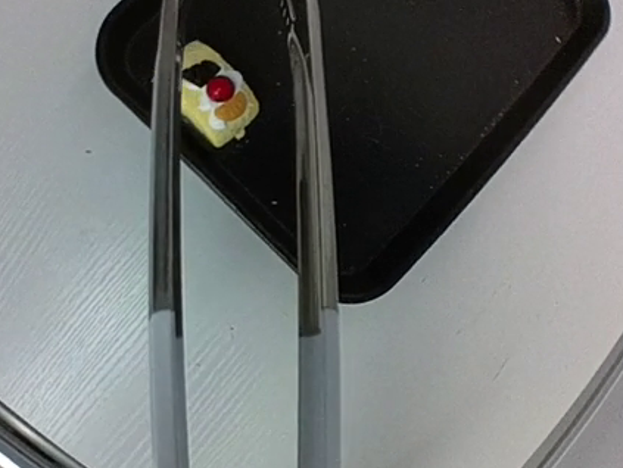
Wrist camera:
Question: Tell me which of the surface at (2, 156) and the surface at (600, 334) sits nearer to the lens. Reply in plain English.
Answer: In this photo, of the surface at (2, 156) and the surface at (600, 334), the one closer to the camera is the surface at (2, 156).

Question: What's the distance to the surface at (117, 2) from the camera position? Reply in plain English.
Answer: The distance between the lens and the surface at (117, 2) is 285 millimetres.

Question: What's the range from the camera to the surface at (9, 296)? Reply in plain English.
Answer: The surface at (9, 296) is at a depth of 282 millimetres.

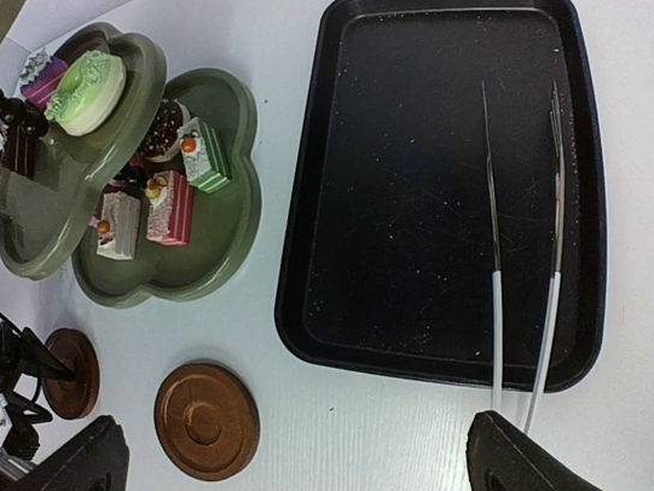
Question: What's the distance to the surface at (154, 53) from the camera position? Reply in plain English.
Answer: The distance between the lens and the surface at (154, 53) is 259 millimetres.

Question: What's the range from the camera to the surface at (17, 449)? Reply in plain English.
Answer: The surface at (17, 449) is at a depth of 272 millimetres.

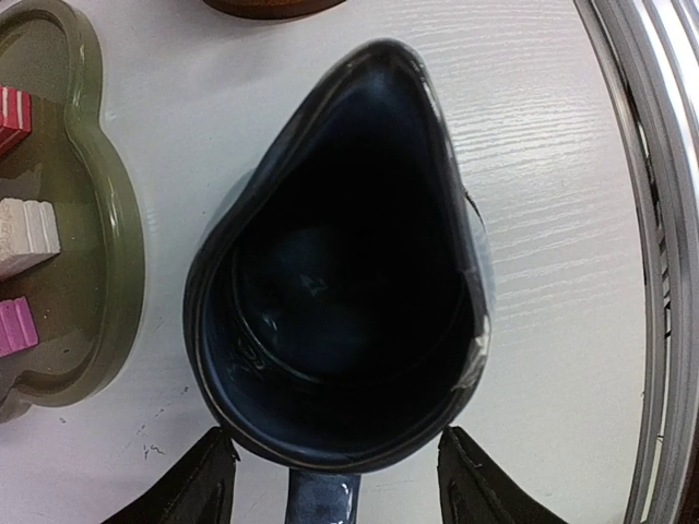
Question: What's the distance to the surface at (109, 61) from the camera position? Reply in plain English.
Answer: The distance between the lens and the surface at (109, 61) is 150 millimetres.

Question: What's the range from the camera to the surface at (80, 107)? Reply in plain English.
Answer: The surface at (80, 107) is at a depth of 139 millimetres.

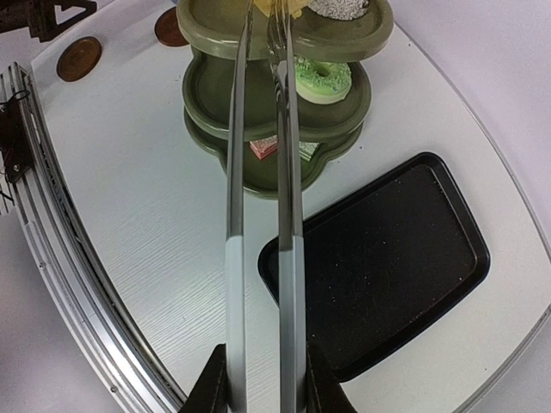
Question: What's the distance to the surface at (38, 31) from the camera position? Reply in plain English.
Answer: The distance between the lens and the surface at (38, 31) is 264 millimetres.

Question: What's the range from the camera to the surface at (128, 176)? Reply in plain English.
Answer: The surface at (128, 176) is at a depth of 440 millimetres.

